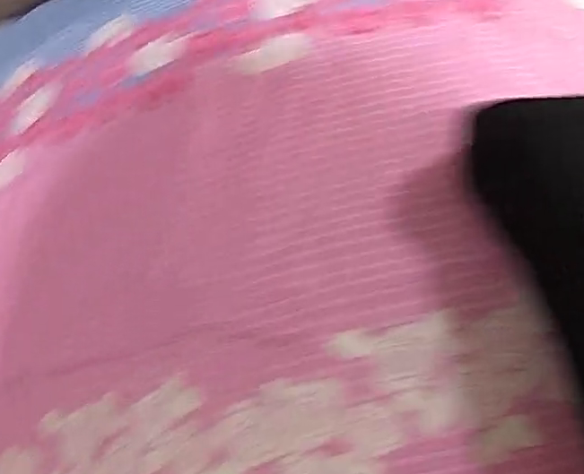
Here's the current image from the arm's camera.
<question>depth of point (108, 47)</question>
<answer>38.1 cm</answer>
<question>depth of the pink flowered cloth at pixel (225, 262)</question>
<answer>24.3 cm</answer>
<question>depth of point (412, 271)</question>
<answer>21.3 cm</answer>
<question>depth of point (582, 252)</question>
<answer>18.0 cm</answer>
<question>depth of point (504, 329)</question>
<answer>19.0 cm</answer>
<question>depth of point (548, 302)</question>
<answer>18.9 cm</answer>
